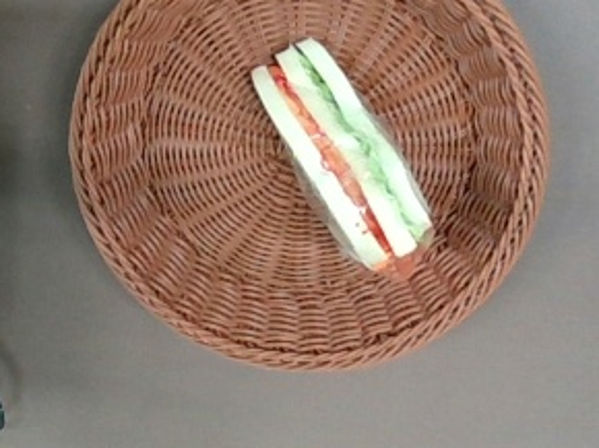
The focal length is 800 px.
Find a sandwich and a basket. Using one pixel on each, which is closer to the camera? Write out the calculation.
Sandwich: pixel (352, 166), depth ≈ 44.4 cm
Basket: pixel (201, 217), depth ≈ 55.5 cm
Compare the depths: 44.4 < 55.5
Closer to the camera: sandwich
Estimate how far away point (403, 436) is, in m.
0.623
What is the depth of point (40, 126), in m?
0.558
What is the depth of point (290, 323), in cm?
55.8
